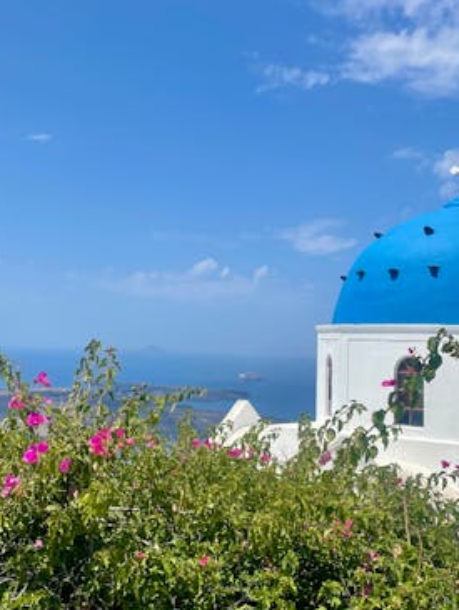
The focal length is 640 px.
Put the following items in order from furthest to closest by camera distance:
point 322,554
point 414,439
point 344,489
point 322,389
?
1. point 322,389
2. point 414,439
3. point 344,489
4. point 322,554

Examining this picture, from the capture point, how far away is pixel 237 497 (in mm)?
4203

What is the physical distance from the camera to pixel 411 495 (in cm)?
574

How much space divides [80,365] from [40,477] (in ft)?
4.29

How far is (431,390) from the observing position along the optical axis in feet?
37.3

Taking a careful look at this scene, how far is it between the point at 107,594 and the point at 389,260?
33.2 feet

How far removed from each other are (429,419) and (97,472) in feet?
29.8

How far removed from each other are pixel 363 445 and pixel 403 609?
4.10m

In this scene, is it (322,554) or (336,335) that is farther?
(336,335)

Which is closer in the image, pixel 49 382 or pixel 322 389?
pixel 49 382

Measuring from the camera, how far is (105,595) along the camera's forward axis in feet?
10.7

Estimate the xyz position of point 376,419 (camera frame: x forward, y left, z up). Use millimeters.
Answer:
(7699, -1743, -1354)

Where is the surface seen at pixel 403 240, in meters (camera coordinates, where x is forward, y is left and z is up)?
(12.54, -3.42, 1.26)

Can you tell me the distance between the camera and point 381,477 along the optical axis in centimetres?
594

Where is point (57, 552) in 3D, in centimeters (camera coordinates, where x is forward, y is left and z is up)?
(319, 82, -119)

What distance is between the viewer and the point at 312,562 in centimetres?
394

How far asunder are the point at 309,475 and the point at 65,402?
233 centimetres

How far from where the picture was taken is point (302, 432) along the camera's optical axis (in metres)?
7.94

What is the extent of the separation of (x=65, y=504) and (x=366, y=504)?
7.54 feet

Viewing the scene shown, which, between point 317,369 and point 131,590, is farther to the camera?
point 317,369

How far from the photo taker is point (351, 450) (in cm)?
717

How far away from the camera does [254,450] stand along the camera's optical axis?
19.4ft

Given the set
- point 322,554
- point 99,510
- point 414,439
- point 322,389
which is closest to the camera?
point 99,510
